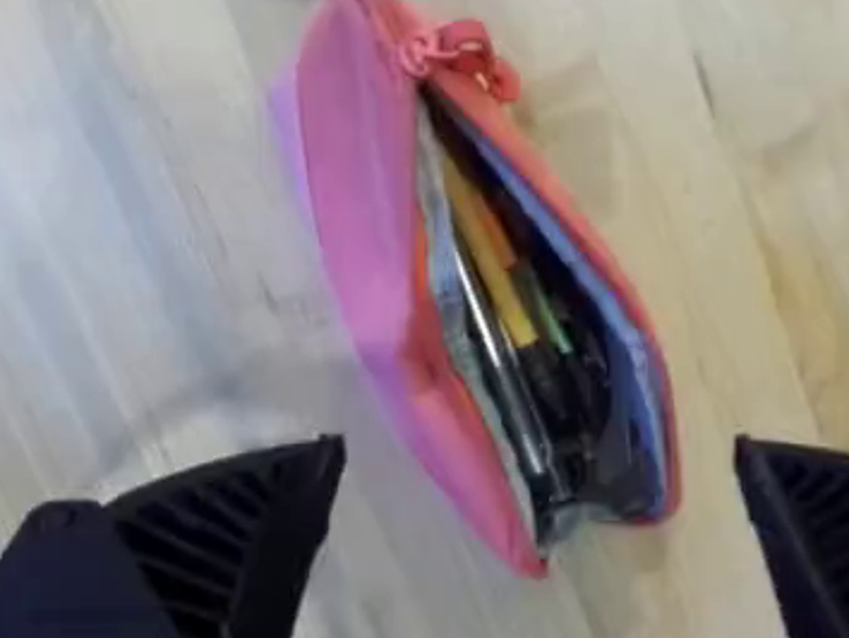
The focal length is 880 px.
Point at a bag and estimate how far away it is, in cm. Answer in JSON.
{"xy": [502, 334], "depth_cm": 34.5}
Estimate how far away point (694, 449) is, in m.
0.407
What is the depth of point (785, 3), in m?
0.393
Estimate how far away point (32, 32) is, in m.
0.333
